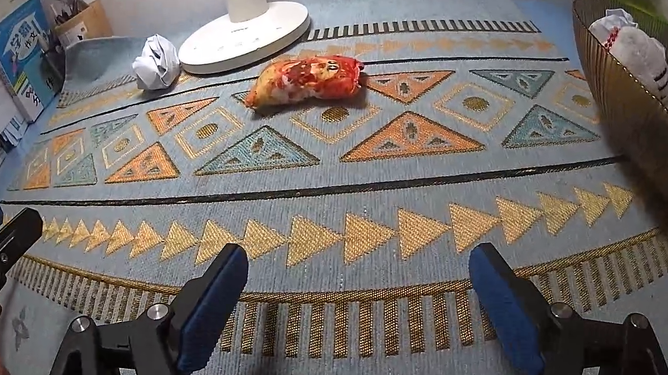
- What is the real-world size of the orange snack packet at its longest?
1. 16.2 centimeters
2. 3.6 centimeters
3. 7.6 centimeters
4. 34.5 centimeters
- 3.
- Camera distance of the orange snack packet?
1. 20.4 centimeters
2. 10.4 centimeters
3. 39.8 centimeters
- 1.
